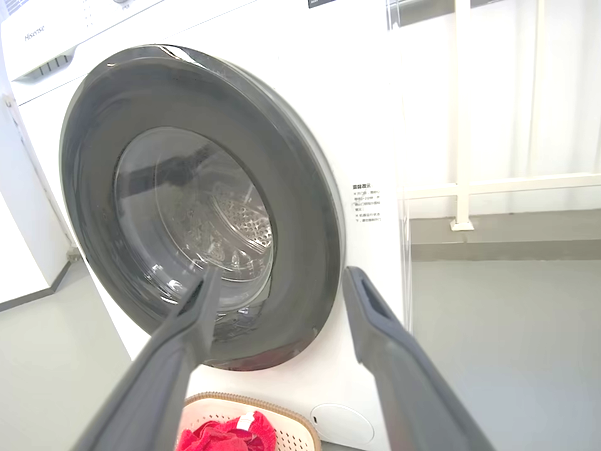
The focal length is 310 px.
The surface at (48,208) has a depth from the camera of 161.2cm.
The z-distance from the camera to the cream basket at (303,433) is 44.8cm.
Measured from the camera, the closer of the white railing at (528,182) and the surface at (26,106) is the surface at (26,106).
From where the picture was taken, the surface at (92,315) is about 110.6cm away.
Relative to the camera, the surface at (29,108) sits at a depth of 42.7cm.
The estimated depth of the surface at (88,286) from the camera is 136.5cm.
